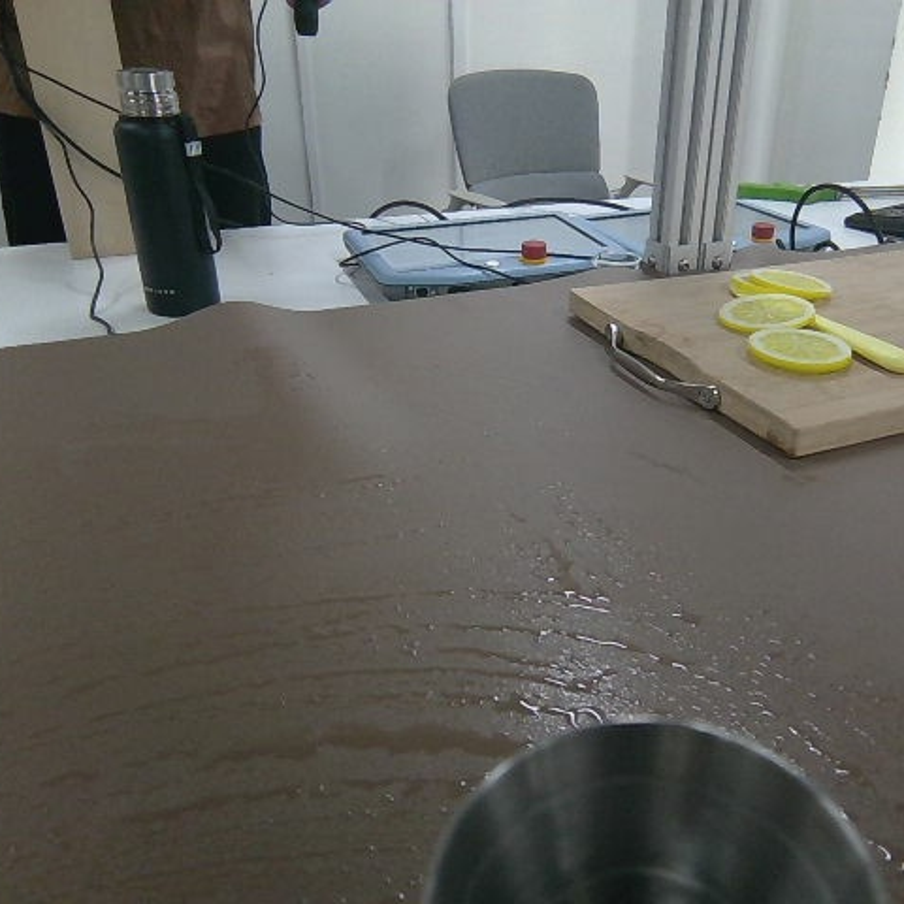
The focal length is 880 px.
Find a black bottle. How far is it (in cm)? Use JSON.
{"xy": [157, 142], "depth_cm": 80.4}
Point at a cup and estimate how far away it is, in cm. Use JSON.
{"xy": [626, 810], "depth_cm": 21.1}
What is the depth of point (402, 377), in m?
0.50
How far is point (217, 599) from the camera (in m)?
0.32
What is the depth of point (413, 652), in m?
0.30
